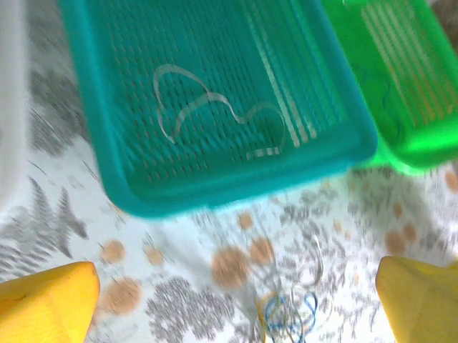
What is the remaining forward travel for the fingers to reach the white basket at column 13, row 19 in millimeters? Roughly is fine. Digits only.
239
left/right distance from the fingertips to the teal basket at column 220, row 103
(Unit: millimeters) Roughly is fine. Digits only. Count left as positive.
17
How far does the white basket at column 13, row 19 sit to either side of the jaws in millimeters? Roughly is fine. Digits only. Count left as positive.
217
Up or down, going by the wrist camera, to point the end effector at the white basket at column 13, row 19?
up
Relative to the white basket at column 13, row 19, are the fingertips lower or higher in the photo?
lower
